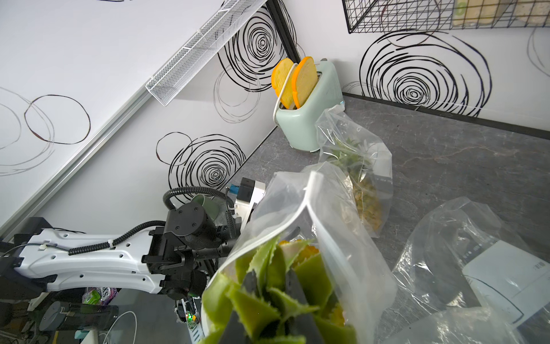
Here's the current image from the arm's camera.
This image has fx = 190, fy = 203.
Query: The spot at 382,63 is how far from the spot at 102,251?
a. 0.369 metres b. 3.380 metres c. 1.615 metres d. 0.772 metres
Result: d. 0.772 metres
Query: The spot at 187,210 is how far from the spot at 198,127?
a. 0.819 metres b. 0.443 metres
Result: b. 0.443 metres
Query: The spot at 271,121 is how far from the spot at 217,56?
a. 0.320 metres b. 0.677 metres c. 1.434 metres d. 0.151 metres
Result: a. 0.320 metres
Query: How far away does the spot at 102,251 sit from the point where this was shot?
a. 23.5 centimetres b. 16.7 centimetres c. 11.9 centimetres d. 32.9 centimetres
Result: d. 32.9 centimetres
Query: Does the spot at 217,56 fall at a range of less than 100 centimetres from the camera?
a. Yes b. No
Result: a. Yes
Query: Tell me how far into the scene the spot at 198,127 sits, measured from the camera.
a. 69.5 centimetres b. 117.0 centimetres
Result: a. 69.5 centimetres
